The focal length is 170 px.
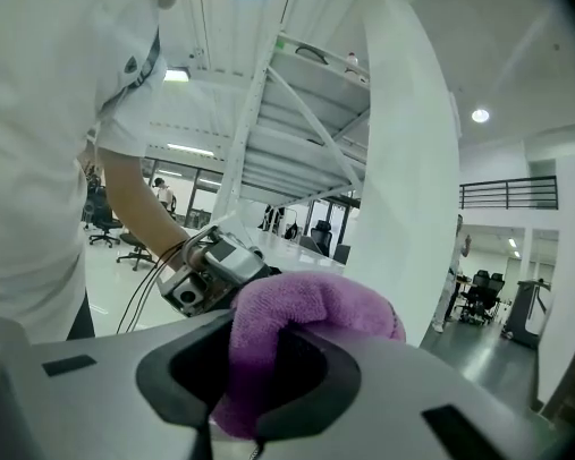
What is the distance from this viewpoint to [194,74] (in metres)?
1.45

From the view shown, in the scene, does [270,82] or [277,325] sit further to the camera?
[270,82]

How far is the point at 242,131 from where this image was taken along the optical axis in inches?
17.21

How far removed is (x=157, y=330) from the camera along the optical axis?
0.196ft

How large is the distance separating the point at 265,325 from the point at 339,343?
1.56 inches

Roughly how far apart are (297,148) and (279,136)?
9.7 centimetres

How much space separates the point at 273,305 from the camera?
0.301ft

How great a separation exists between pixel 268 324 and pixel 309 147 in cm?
59.8

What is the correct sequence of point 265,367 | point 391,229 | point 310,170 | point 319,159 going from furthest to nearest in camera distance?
point 310,170 > point 319,159 > point 391,229 > point 265,367

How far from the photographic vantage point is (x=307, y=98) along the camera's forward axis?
31.28 inches

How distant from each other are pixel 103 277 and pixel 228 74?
3.05 meters

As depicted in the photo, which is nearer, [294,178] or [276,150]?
[276,150]

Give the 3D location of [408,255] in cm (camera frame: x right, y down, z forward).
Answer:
(28.4, 5.9, 37.0)

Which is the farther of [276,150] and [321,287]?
[276,150]

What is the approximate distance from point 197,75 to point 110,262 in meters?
2.93

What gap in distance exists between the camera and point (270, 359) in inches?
3.40

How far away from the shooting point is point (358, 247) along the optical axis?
0.52 m

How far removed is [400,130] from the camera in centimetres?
42.2

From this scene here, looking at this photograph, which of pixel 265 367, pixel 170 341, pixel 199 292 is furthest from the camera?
pixel 199 292

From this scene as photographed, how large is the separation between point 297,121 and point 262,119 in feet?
0.79

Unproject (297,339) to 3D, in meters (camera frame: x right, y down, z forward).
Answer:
(0.007, 0.055, 0.079)

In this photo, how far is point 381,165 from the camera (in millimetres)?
486

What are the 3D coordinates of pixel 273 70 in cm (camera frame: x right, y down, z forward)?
(-2.3, -54.9, 46.1)
